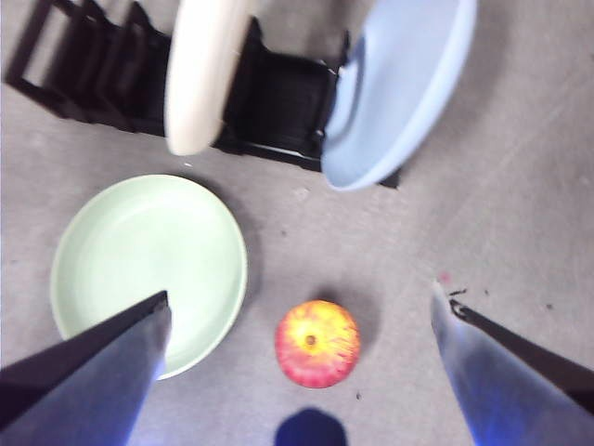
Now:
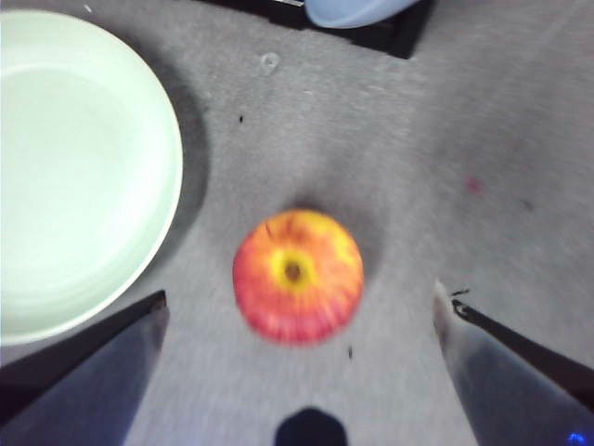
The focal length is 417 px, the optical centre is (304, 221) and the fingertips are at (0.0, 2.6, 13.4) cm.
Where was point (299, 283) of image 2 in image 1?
[314, 347]
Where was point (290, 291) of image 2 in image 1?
[309, 352]
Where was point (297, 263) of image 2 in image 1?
[313, 334]
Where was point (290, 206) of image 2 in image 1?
[316, 293]
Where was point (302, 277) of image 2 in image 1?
[316, 343]
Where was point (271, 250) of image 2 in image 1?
[296, 326]
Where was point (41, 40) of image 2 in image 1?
[158, 190]
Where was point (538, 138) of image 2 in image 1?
[493, 242]
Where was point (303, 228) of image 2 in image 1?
[316, 311]
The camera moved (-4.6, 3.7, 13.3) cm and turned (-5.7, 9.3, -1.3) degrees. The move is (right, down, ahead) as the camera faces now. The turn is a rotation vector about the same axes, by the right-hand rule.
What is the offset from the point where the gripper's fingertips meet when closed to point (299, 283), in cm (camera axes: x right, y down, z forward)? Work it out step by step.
In image 1: (314, 347)
Lens distortion: small
Corrected for the turn = (314, 347) rotated by (5.7, -9.3, 1.3) degrees = (244, 303)
Shift in x = 244 − 299 = -55 px
Pixels from centre = 244 − 304 = -60 px
Depth = (focal length × move right − pixels from centre × move ahead) / shift = (417 × (-4.6) − (-60) × 13.3) / (-55) = (-1918.2 − (-798)) / (-55) = -1120.2 / (-55) = 20.4 cm
Right of the camera = (x − centre x) × depth / focal length = (299 − 304) × 20.4 / 417 = -0.2 cm
Down from the camera = (y − centre y) × depth / focal length = (283 − 221) × 20.4 / 417 = 3.0 cm
From the fingertips = (right, down, depth) − fingertips = (-0.2, 3.0, 20.4) − (0.0, 2.6, 13.4) = (-0.2, 0.4, 7.0) cm
Between the fingers? no
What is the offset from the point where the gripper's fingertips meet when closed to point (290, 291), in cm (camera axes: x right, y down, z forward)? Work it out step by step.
In image 1: (309, 352)
Lens distortion: small
Corrected for the turn = (309, 352) rotated by (5.7, -9.3, 1.3) degrees = (239, 308)
Shift in x = 239 − 290 = -51 px
Pixels from centre = 239 − 304 = -65 px
Depth = (focal length × move right − pixels from centre × move ahead) / shift = (417 × (-4.6) − (-65) × 13.3) / (-51) = (-1918.2 − (-864.5)) / (-51) = -1053.7 / (-51) = 20.7 cm
Right of the camera = (x − centre x) × depth / focal length = (290 − 304) × 20.7 / 417 = -0.7 cm
Down from the camera = (y − centre y) × depth / focal length = (291 − 221) × 20.7 / 417 = 3.5 cm
From the fingertips = (right, down, depth) − fingertips = (-0.7, 3.5, 20.7) − (0.0, 2.6, 13.4) = (-0.7, 0.9, 7.3) cm
Between the fingers? no
